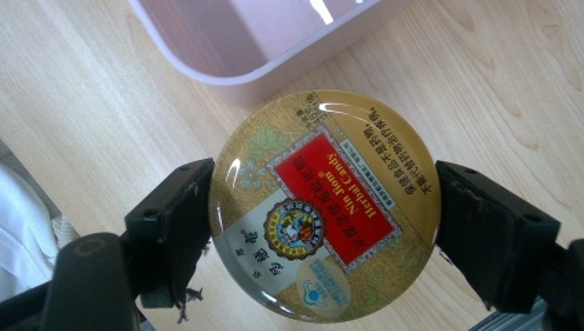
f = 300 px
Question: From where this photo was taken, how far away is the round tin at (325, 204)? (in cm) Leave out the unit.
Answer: 8

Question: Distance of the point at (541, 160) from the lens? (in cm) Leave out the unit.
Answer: 26

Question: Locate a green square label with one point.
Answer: Green square label not found.

